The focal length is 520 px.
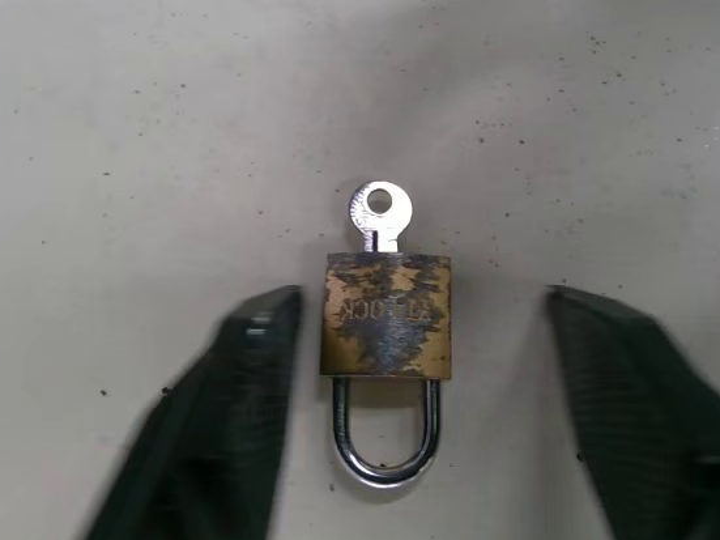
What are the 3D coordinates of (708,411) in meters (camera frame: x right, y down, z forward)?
(0.044, 0.018, 0.064)

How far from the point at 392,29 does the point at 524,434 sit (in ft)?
0.291

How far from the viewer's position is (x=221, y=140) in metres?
0.110

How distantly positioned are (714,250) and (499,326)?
0.152 ft

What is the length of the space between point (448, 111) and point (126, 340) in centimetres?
8.1

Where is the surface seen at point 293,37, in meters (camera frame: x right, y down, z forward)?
(-0.015, -0.052, 0.114)

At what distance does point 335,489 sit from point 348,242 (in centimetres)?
4.6

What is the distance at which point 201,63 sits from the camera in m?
0.114

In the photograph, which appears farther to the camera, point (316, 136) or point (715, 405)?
point (316, 136)

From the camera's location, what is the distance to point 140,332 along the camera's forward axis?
0.102m

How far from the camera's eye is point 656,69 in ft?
0.356

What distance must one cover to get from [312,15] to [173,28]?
32mm

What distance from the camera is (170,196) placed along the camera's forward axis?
108 mm

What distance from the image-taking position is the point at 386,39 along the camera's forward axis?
4.41 inches

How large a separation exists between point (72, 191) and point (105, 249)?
15mm

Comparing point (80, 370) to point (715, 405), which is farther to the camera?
point (80, 370)

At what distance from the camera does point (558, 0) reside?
0.366 ft

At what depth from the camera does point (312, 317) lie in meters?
0.101

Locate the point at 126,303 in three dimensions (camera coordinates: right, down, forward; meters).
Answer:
(-0.047, 0.007, 0.104)

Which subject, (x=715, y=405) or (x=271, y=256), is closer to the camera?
(x=715, y=405)

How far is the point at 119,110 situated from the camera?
4.43 inches
